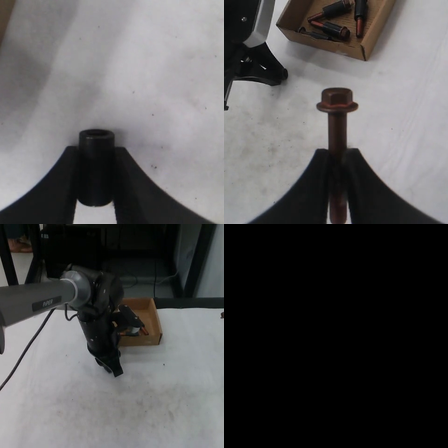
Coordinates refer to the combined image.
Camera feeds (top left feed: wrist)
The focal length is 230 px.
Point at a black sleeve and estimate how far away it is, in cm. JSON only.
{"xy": [96, 173], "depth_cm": 10.5}
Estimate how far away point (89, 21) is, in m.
0.116
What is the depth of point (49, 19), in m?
0.116
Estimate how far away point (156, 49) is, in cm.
11.8
